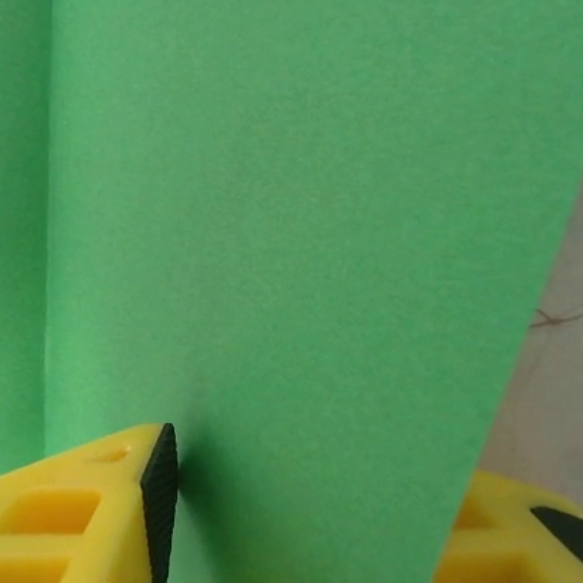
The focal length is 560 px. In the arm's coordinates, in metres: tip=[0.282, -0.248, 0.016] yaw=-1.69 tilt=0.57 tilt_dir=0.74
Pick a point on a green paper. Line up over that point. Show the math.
Green paper: at (326, 107)
Going straight down, the gripper lands at: (239, 454)
Error right in the picture ≈ 0.017 m
Error up in the picture ≈ 0.054 m
Picture right, in the arm's axes = (cos(yaw), sin(yaw)) = (cos(-1.69), sin(-1.69)) = (-0.119, -0.993)
Picture up, in the arm's axes = (-sin(yaw), cos(yaw)) = (0.993, -0.119)
Move = error right × picture right + error up × picture up = 0.017 × (-0.119, -0.993) + 0.054 × (0.993, -0.119) = (0.052, -0.023) m
New position = tip + move = (0.282, -0.248) + (0.052, -0.023) = (0.334, -0.271) m
Length of the move = √(0.052² + (-0.023)²) = 0.057 m
Lined up before moving (within 0.02 m)? 0.057 ≥ 0.02, so no
